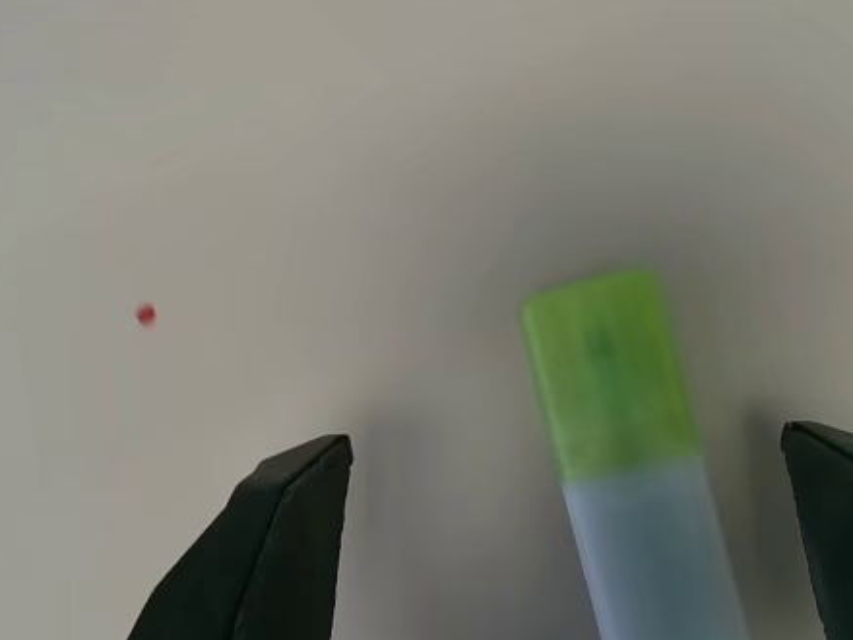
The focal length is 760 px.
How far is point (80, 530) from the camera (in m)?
0.154
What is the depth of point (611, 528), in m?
0.133
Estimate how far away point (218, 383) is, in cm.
15.2
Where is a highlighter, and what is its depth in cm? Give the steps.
Position in the image: (636, 512)
Edges: (576, 541), (713, 506)
Size in the image = √((713 − 576)² + (541 − 506)²) = 141 px
Physical size ≈ 2.5 cm
Depth = focal length × physical size / size in the image = 760 × 2.5 / 141 = 13.5 cm
